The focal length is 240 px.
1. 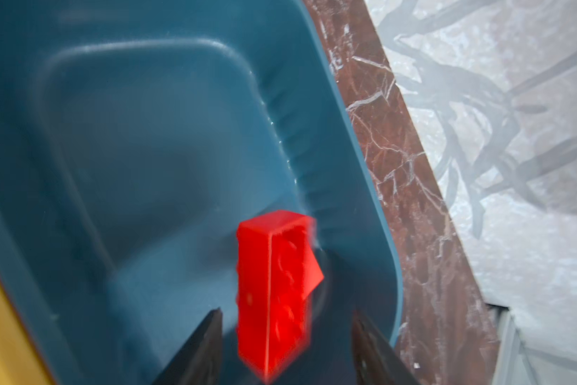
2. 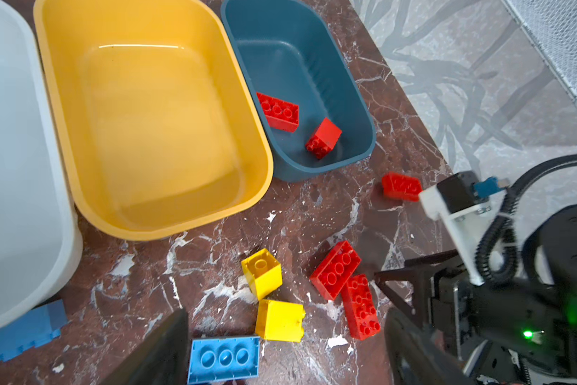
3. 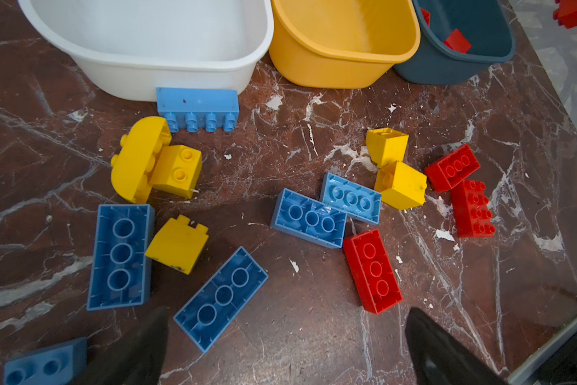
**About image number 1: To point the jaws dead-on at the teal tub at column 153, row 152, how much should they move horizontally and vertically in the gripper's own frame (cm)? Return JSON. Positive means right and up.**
{"right_cm": -7.9, "up_cm": 4.0}

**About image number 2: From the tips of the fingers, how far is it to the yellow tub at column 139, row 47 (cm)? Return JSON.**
{"answer_cm": 33.8}

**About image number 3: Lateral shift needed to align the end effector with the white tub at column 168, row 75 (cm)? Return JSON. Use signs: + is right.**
{"right_cm": -8.5}

